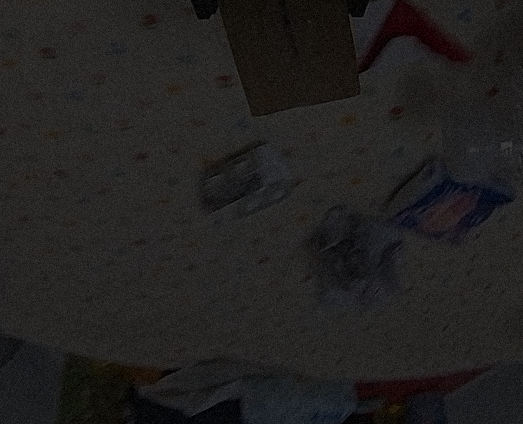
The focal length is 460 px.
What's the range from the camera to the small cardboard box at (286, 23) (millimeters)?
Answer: 107 millimetres
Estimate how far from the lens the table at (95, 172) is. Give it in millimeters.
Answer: 266 millimetres
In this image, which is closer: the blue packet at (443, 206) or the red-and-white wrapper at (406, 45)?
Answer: the red-and-white wrapper
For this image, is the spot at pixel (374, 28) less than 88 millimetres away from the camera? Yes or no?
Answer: no
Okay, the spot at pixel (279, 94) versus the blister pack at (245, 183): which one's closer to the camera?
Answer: the spot at pixel (279, 94)
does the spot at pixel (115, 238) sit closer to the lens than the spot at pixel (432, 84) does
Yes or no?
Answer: no
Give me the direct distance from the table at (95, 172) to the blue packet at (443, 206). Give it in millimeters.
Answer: 209 millimetres
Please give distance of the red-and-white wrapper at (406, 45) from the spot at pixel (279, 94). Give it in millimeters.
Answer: 106 millimetres
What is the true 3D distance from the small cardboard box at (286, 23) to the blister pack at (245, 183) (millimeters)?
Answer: 130 millimetres
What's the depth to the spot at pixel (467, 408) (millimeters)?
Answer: 1018 millimetres
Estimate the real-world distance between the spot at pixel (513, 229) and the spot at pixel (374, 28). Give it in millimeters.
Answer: 219 millimetres
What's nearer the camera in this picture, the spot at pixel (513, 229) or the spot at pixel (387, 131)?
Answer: the spot at pixel (387, 131)
